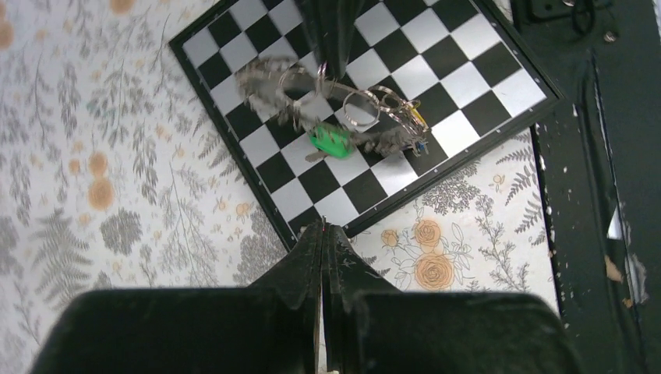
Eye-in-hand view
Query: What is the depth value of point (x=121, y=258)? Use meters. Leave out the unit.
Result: 0.426
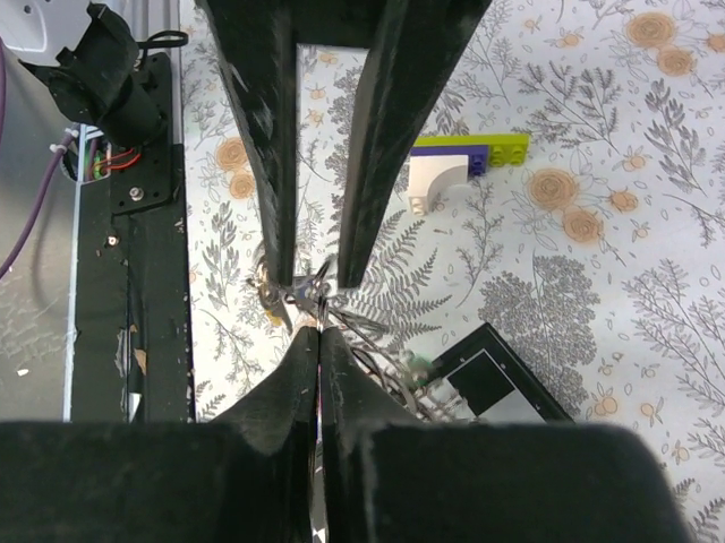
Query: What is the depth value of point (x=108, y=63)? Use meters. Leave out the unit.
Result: 0.410
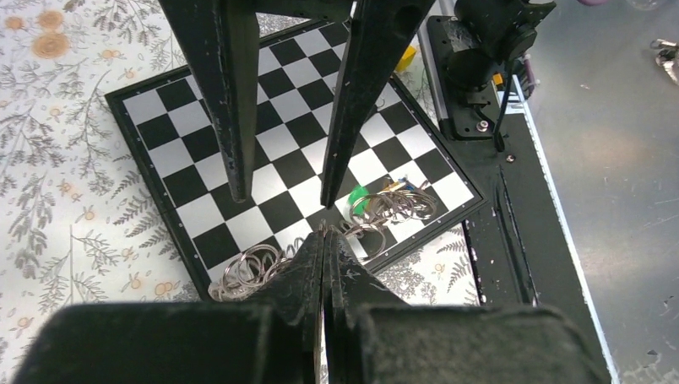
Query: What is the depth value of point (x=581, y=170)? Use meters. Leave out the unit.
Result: 0.468
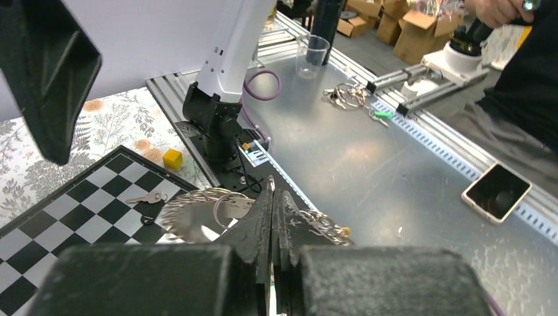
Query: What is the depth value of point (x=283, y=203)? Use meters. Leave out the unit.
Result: 0.116
